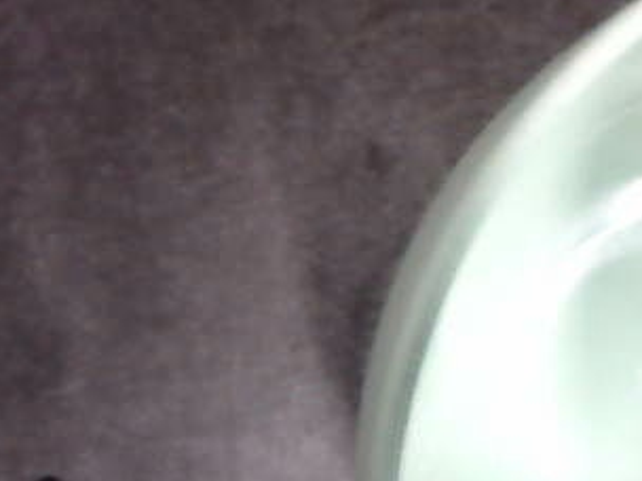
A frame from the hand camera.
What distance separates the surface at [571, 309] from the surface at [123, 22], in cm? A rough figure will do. 8 cm
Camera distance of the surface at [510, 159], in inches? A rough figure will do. 4 in
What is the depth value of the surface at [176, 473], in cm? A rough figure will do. 15 cm
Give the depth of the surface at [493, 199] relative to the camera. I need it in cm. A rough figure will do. 10 cm
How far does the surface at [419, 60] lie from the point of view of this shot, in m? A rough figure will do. 0.15 m
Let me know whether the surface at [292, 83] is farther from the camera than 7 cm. Yes
